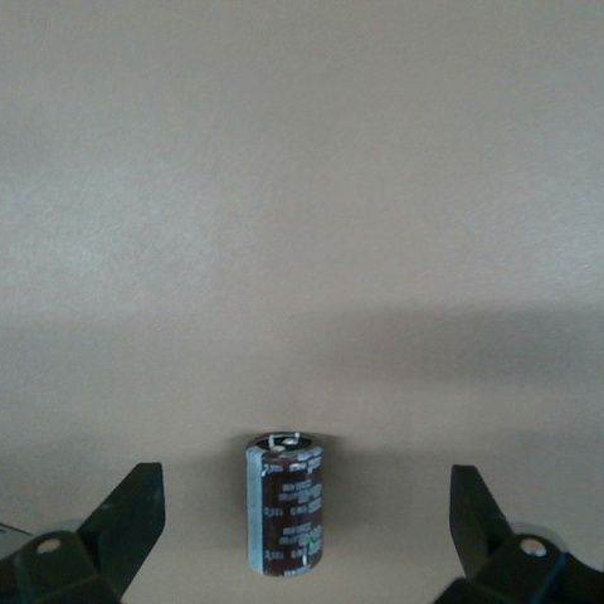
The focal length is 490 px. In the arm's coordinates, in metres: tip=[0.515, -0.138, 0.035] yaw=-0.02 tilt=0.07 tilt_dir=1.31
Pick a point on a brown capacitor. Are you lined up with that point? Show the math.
Brown capacitor: pixel (283, 503)
Going straight down, the gripper lands at: (308, 476)
Gap right in the image ≈ -0.010 m
Gap up in the image ≈ -0.009 m
Image right, in the arm's axes = (cos(yaw), sin(yaw)) = (cos(-0.02), sin(-0.02)) = (1.000, -0.020)
Image up, in the arm's axes = (-sin(yaw), cos(yaw)) = (0.020, 1.000)
Move = gap right × image right + gap up × image up = -0.010 × (1.000, -0.020) + (-0.009) × (0.020, 1.000) = (-0.010, -0.009) m
New position = tip + move = (0.515, -0.138) + (-0.010, -0.009) = (0.505, -0.147) m
Distance to move = √((-0.010)² + (-0.009)²) = 0.013 m
Lined up (within 0.02 m)? 0.013 < 0.02, so yes
